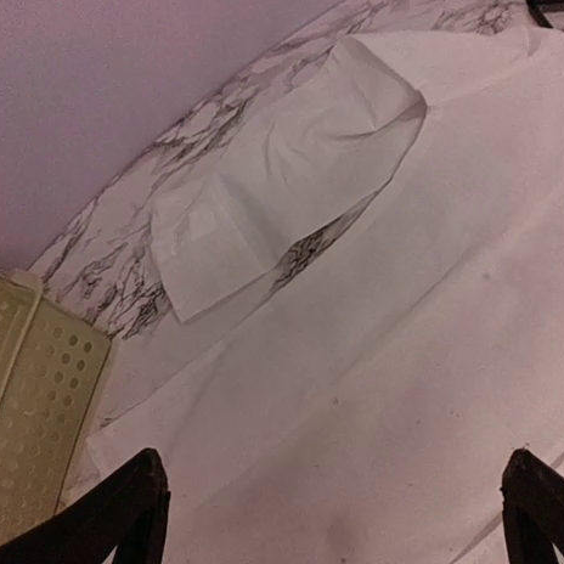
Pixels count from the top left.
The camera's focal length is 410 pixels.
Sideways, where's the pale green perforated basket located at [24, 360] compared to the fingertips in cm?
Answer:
left 20.7cm
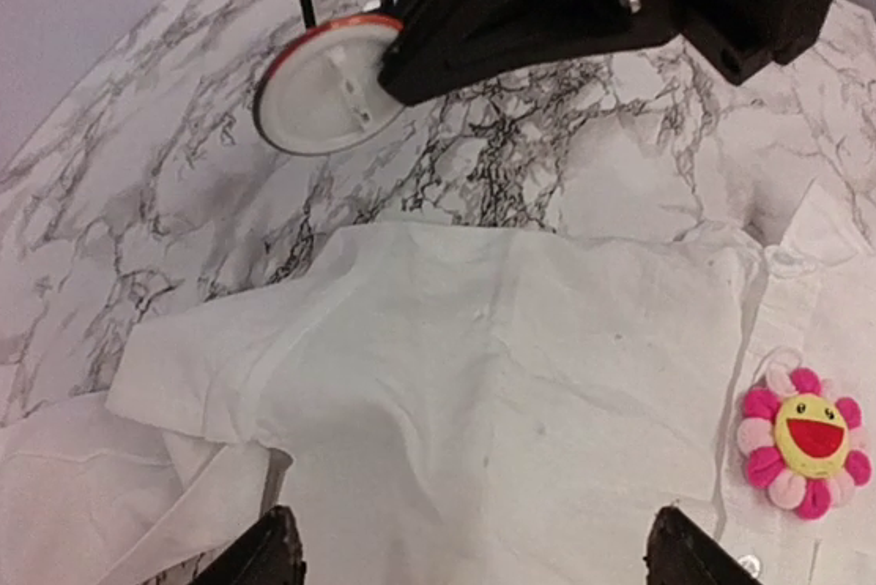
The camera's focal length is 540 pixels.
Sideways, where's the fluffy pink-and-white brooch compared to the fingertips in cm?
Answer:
right 14.4cm
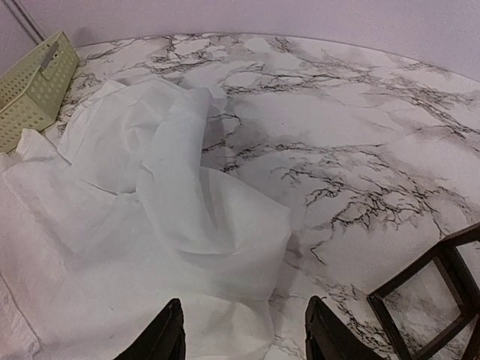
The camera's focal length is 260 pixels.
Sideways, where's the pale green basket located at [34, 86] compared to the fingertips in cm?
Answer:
left 31.3cm
